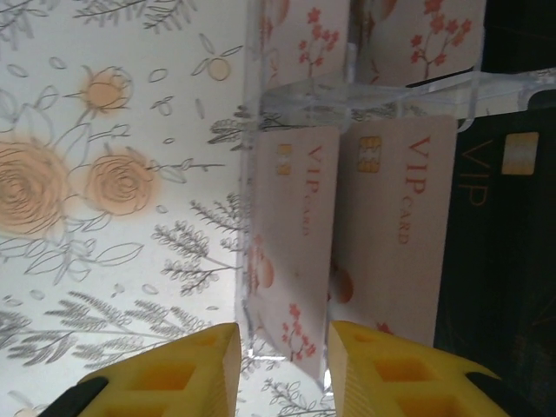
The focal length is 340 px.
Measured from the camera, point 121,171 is 145 millimetres away.
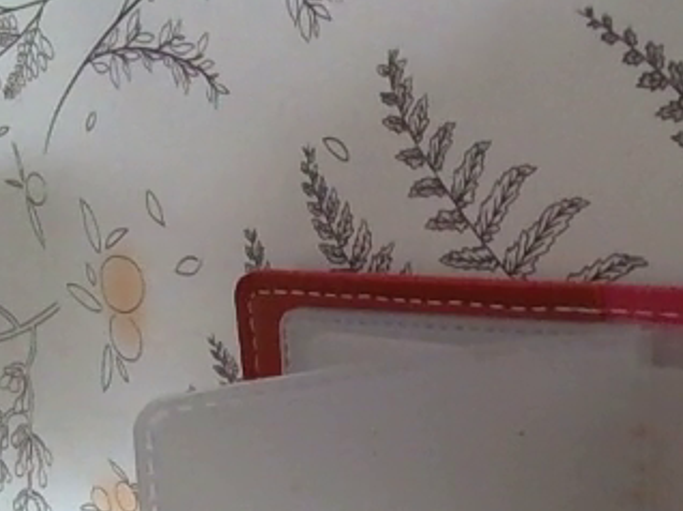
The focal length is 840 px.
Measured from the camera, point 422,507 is 77 millimetres away.
